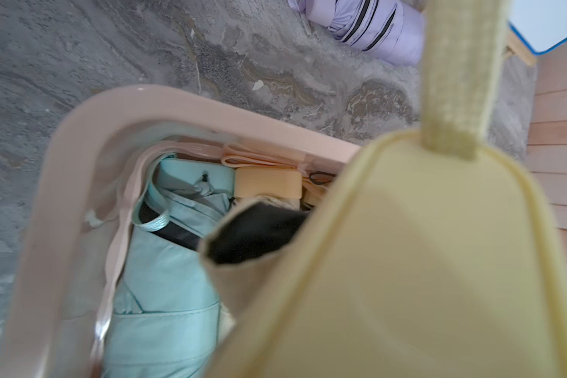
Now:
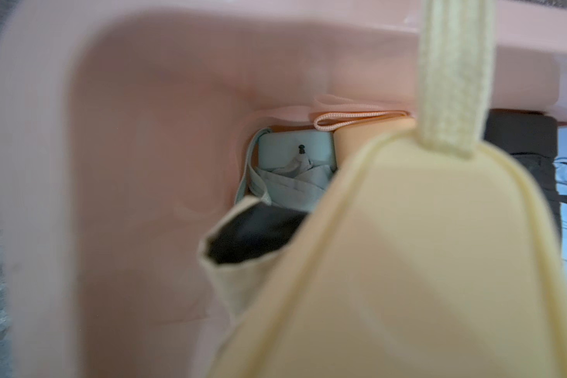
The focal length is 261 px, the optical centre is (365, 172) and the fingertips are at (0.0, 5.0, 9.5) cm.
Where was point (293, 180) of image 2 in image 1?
[193, 202]
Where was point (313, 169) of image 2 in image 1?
[213, 195]
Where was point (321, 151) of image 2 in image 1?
[222, 182]
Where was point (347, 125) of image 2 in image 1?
[249, 166]
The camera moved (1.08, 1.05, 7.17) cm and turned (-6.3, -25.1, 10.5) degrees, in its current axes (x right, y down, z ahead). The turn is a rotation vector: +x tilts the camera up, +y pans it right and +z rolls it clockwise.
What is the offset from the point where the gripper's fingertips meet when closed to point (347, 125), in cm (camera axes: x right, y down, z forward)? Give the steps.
Same point in image 1: (249, 166)
Lens distortion: small, but non-square pixels can throw off triangulation
Depth ≈ 15.2 cm
Right of the camera = (x − centre x) × depth ÷ focal length = (347 − 365) × 15.2 ÷ 261 = -1.0 cm
Down from the camera = (y − centre y) × depth ÷ focal length = (125 − 172) × 15.2 ÷ 261 = -2.7 cm
Offset = (right, down, depth) − fingertips = (-1.0, -2.7, 15.2) − (0.0, 5.0, 9.5) = (-1.0, -7.7, 5.7) cm
Between the fingers? no
